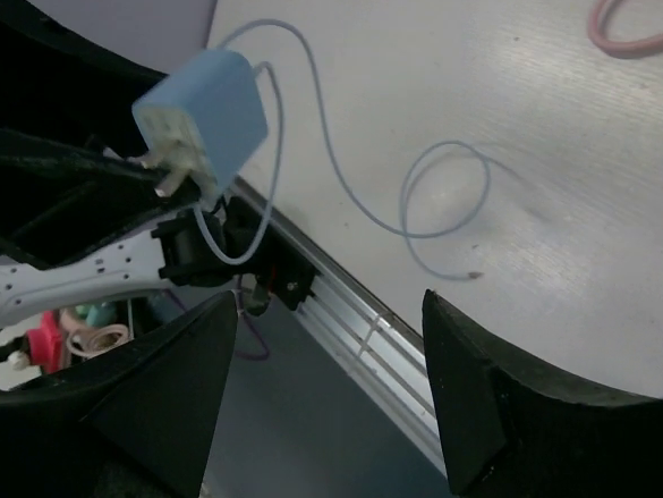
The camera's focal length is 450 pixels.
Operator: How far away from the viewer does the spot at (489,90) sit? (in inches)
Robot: 15.1 inches
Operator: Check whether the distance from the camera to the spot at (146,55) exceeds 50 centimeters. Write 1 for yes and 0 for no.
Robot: 1
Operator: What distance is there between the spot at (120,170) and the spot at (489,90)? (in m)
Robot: 0.329 meters
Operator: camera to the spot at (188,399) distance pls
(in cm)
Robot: 10.5 centimeters
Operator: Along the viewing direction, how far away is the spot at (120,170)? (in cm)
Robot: 16.1 centimeters
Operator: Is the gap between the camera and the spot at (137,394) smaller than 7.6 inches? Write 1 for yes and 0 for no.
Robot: 1
